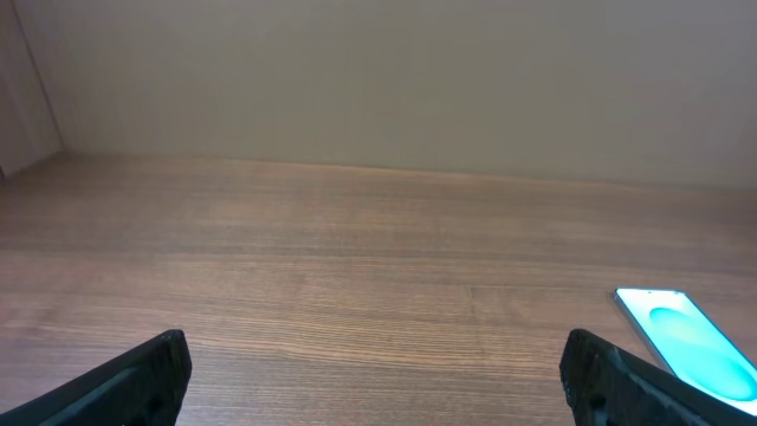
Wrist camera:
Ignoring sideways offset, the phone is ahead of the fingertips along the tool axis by 15.4 centimeters.
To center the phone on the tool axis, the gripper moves 26.2 centimeters right and 16.8 centimeters down.
